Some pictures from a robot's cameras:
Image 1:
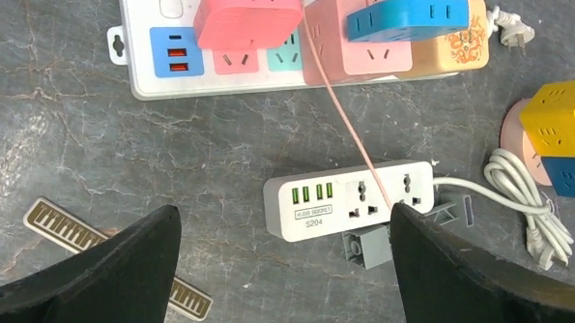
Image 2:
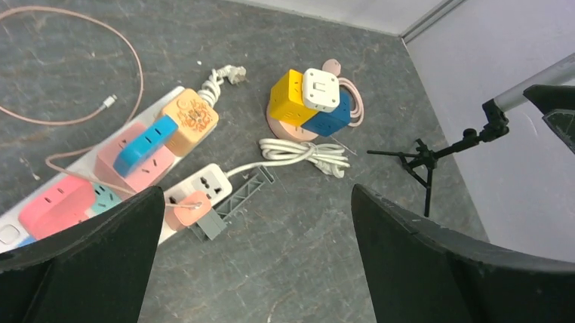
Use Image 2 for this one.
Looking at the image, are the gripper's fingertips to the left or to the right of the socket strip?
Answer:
Right
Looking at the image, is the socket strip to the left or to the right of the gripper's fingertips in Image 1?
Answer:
Left
